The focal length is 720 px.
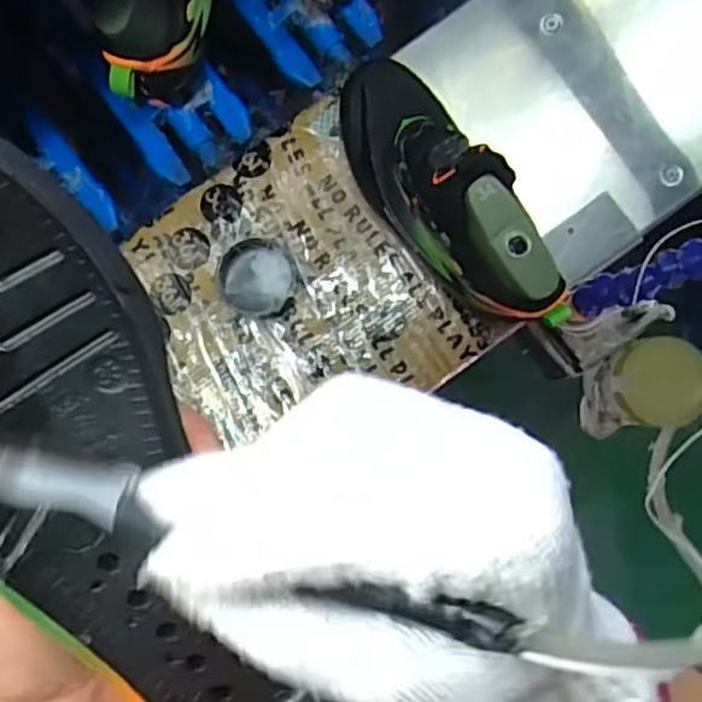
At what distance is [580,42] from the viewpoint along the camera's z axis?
587 millimetres

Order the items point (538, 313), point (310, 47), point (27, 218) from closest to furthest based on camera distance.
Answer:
point (27, 218), point (538, 313), point (310, 47)

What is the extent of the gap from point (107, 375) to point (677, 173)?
1.655 ft

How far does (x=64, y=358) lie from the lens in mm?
228

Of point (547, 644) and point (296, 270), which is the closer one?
point (547, 644)

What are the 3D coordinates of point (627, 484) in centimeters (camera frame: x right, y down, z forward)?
(45.8, 22.1, 119.8)

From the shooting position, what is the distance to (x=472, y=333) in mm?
569

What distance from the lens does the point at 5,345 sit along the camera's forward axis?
22.2 centimetres

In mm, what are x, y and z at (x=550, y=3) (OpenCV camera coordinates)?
(162, -283, 588)

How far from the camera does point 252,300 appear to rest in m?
0.565

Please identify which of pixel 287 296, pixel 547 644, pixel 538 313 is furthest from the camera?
pixel 287 296

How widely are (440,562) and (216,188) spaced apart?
0.471 meters

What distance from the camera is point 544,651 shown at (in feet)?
0.560

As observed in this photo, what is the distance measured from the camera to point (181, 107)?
615 mm

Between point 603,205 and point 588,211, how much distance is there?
1.3 cm

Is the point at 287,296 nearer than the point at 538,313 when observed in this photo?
No

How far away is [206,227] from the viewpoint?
1.902 ft

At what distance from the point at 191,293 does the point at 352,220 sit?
0.142 metres

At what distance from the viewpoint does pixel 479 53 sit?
23.52 inches

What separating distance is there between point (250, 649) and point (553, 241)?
45.7 centimetres

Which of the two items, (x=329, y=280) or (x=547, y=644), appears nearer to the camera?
(x=547, y=644)

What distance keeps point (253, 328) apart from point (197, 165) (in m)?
0.160

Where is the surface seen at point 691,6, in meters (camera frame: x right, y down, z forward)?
(0.424, -0.429, 0.901)
